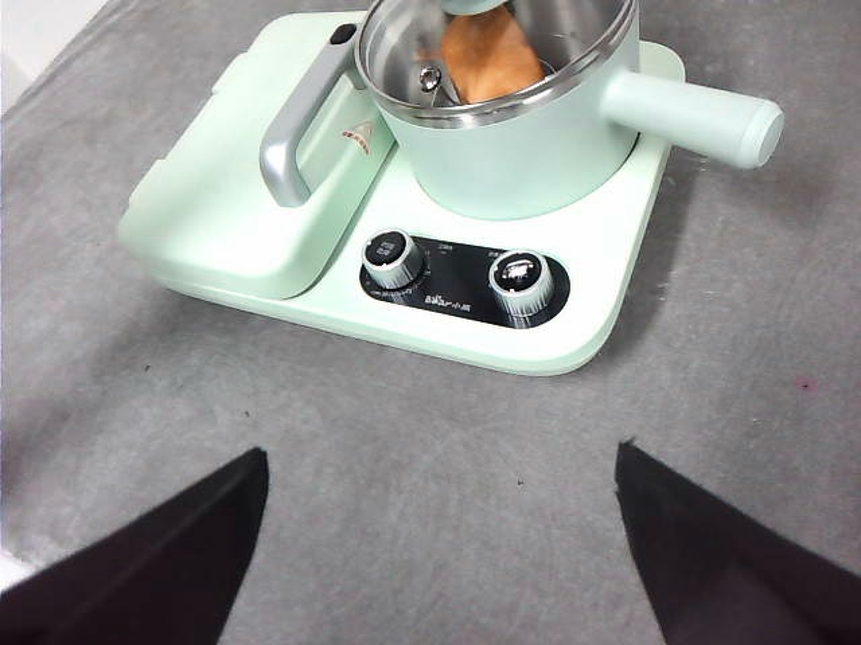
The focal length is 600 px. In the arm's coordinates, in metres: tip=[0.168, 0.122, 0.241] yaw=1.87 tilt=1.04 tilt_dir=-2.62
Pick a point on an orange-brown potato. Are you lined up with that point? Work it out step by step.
Orange-brown potato: at (491, 61)
Spot straight below the gripper: (604, 638)
Gap right in the image: about 0.000 m
Gap up in the image: about 0.258 m
Image right, in the arm's axes = (cos(yaw), sin(yaw)) = (cos(1.87), sin(1.87)) = (-0.295, 0.956)
Image up, in the arm's axes = (-sin(yaw), cos(yaw)) = (-0.956, -0.295)
Move = gap right * image right + gap up * image up = 0.000 * (-0.295, 0.956) + 0.258 * (-0.956, -0.295) = (-0.247, -0.076) m
Target = tip + move = (0.168, 0.122) + (-0.247, -0.076) = (-0.079, 0.046) m
Length of the move = sqrt((-0.247)^2 + (-0.076)^2) = 0.258 m
Lined up (within 0.02 m)? 0.258 >= 0.02, so no
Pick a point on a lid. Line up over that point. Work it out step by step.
Lid: at (572, 34)
Spot straight below the gripper: (604, 638)
Gap right in the image: about 0.044 m, ignoring height (the point only appears left of the landing spot because of the viewpoint)
Gap up in the image: about 0.313 m
Image right, in the arm's axes = (cos(yaw), sin(yaw)) = (cos(1.87), sin(1.87)) = (-0.295, 0.956)
Image up, in the arm's axes = (-sin(yaw), cos(yaw)) = (-0.956, -0.295)
Move = gap right * image right + gap up * image up = 0.044 * (-0.295, 0.956) + 0.313 * (-0.956, -0.295) = (-0.312, -0.050) m
Target = tip + move = (0.168, 0.122) + (-0.312, -0.050) = (-0.144, 0.072) m
Length of the move = sqrt((-0.312)^2 + (-0.050)^2) = 0.316 m
Lined up before the move (within 0.02 m)? 0.316 >= 0.02, so no
